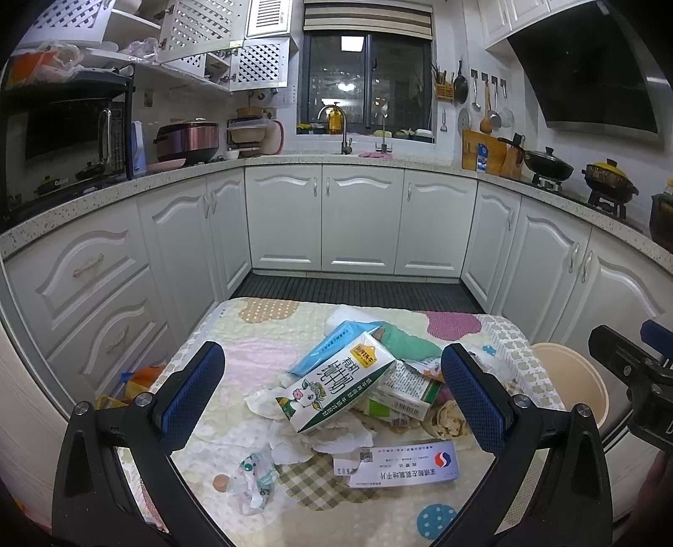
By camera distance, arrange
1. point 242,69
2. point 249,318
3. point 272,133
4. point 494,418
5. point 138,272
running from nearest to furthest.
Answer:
1. point 494,418
2. point 249,318
3. point 138,272
4. point 242,69
5. point 272,133

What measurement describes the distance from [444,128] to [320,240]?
131.7 centimetres

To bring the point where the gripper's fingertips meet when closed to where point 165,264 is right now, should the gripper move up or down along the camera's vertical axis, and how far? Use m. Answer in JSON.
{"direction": "up", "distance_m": 0.072}

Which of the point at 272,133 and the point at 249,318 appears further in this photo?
the point at 272,133

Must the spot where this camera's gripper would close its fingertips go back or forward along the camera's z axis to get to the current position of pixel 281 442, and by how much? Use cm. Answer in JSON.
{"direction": "forward", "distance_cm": 8.8}

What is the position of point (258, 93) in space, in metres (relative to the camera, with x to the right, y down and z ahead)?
(-0.578, -1.410, 1.585)

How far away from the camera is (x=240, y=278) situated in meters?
1.452

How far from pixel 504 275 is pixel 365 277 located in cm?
84.5

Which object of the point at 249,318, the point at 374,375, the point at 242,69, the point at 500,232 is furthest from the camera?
the point at 242,69

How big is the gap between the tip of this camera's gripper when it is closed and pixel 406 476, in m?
0.173

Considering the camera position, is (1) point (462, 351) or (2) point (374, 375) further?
(2) point (374, 375)

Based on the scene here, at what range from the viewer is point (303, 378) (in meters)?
0.241

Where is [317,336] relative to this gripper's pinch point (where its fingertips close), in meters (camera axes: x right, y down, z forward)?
(-0.024, 0.059, 0.263)

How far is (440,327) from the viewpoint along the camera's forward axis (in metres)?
0.412

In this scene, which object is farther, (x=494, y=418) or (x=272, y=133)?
(x=272, y=133)

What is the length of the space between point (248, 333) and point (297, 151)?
5.702 ft

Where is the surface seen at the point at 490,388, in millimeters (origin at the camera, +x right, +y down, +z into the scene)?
(55, 39, 72)

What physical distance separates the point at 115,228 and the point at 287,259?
115.4cm

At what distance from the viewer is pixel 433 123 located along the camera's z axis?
1.683m

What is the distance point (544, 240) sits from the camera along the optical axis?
0.752 meters

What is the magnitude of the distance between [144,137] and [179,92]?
353 millimetres

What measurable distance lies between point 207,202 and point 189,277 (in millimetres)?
333

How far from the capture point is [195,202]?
35.38 inches

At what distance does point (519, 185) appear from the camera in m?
0.872

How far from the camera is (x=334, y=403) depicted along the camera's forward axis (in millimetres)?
219

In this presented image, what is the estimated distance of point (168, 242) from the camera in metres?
0.746

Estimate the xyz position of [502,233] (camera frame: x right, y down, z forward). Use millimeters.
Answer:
(841, -207, 1075)
